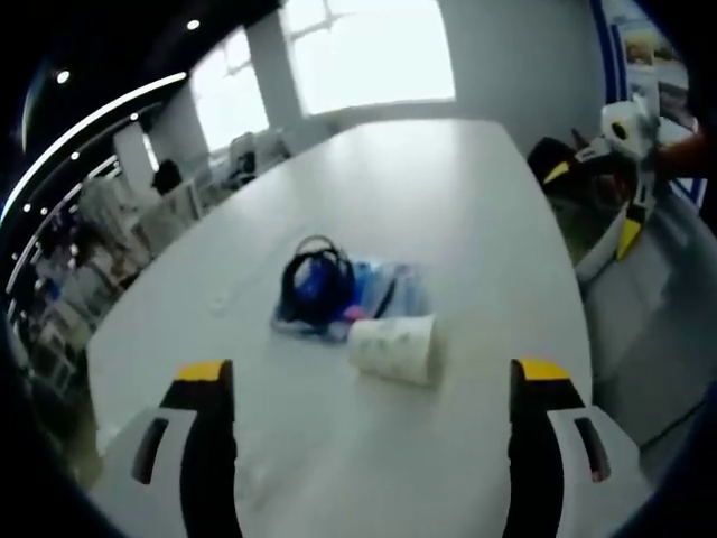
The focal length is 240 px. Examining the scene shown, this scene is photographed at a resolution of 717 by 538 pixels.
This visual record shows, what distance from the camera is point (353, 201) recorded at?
59.2 centimetres

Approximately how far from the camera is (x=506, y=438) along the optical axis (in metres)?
0.155

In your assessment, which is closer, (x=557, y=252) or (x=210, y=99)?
(x=557, y=252)

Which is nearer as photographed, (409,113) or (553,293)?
(553,293)

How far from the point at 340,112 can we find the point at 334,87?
31.0 cm

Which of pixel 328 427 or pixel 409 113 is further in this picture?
pixel 409 113

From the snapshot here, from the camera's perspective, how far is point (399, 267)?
346 millimetres

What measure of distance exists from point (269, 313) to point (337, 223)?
254 millimetres

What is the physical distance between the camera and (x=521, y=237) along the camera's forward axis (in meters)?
0.371

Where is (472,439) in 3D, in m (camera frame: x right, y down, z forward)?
(0.100, 0.169, 0.166)

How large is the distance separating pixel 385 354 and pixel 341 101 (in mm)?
2704

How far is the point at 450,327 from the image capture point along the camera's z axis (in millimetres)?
273

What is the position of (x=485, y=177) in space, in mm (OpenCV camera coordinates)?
(332, -245, 586)

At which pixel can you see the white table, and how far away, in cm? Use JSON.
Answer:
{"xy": [448, 202], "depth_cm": 50.4}

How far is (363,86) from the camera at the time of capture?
1966mm

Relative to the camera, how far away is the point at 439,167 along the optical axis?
68.8 cm

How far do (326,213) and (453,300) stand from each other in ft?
1.258

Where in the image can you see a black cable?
(322, 289)

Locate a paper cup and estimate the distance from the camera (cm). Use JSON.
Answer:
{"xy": [392, 348], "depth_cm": 21.0}

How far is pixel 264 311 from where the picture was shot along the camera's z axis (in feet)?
1.149
